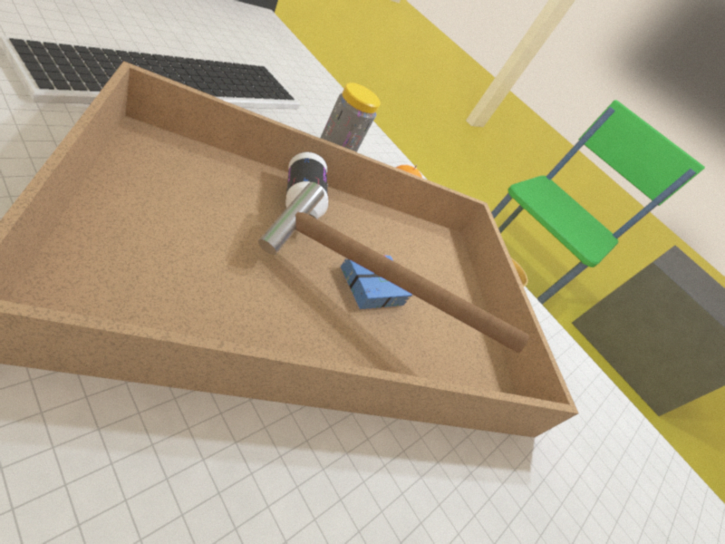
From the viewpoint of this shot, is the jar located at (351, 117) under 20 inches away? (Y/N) N
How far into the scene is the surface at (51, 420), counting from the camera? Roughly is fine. around 13 inches
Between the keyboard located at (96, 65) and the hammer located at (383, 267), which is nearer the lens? the hammer
